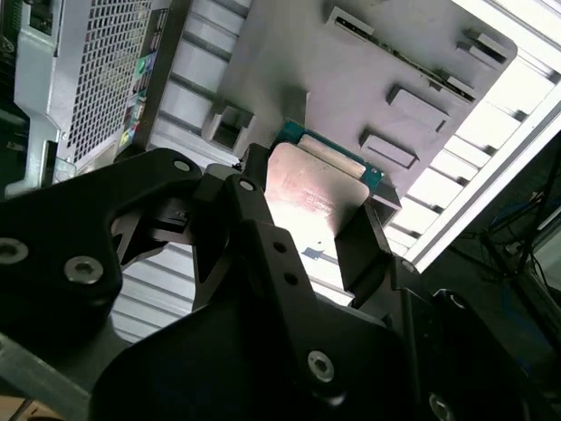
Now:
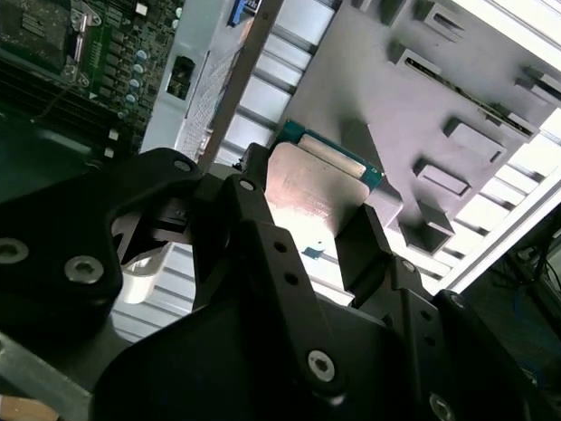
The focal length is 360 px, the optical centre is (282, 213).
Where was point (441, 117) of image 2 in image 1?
[384, 84]
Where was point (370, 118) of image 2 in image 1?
[311, 86]
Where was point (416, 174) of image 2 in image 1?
[361, 145]
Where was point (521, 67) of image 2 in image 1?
[462, 29]
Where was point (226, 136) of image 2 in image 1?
[162, 106]
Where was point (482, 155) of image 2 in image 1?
[428, 124]
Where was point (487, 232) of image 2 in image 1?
[442, 209]
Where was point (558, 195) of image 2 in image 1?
[512, 168]
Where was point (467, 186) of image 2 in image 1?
[414, 158]
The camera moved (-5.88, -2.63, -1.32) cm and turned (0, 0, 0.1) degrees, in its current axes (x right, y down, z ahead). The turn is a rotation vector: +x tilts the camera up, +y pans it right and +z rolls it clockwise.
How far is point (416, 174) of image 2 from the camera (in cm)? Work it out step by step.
Match in image 1: (361, 145)
Lens distortion: small
Without the rotation = (361, 145) rotated by (0, 0, -0.1) degrees = (361, 145)
Disparity in x = 361 - 416 = -55 px
Pixels from centre = 361 - 282 = 79 px
Depth = (focal length * move right - pixels from centre * move ahead) / disparity = (360 * (-5.88) - 79 * (-1.32)) / (-55) = (-2116.8 - (-104.28)) / (-55) = -2012.52 / (-55) = 36.6 cm
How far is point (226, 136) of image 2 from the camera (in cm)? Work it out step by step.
Match in image 1: (162, 106)
Lens distortion: small
Without the rotation = (162, 106) rotated by (0, 0, -0.1) degrees = (162, 106)
Disparity in x = 162 - 226 = -64 px
Pixels from centre = 162 - 282 = -120 px
Depth = (focal length * move right - pixels from centre * move ahead) / disparity = (360 * (-5.88) - (-120) * (-1.32)) / (-64) = (-2116.8 - 158.4) / (-64) = -2275.2 / (-64) = 35.5 cm
